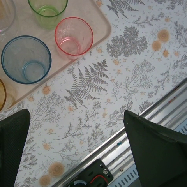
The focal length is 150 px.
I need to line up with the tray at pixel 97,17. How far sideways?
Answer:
right: 59mm
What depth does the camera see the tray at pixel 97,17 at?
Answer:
approximately 425mm
